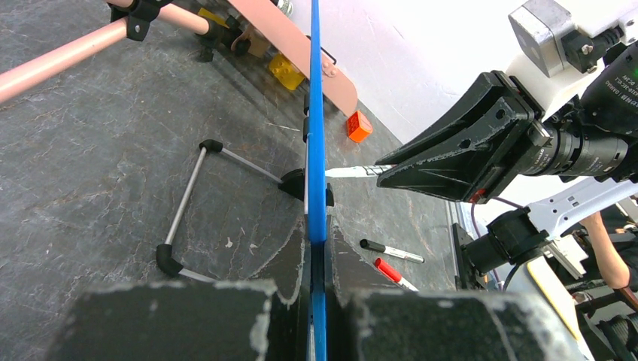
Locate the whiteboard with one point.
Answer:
(315, 113)

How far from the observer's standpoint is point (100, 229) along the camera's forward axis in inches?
8.78

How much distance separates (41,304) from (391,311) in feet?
0.75

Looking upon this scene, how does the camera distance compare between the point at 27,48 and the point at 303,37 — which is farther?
the point at 303,37

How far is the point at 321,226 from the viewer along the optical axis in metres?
0.12

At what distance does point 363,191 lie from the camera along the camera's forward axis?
52.3 centimetres

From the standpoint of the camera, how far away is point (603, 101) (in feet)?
0.81

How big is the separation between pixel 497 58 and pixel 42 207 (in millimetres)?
833

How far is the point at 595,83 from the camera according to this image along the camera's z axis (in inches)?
9.84

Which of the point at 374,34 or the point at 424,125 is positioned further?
the point at 424,125

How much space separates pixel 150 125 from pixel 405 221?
42.1 centimetres

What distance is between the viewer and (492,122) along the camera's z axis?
0.24 metres

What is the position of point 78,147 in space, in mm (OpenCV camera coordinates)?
(-188, -27, 247)

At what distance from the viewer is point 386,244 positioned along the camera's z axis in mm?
475

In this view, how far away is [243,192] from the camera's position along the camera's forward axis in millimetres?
340

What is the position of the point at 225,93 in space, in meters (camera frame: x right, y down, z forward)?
(-0.128, -0.114, 0.421)

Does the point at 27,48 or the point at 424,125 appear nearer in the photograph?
the point at 27,48

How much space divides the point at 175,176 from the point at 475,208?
846mm
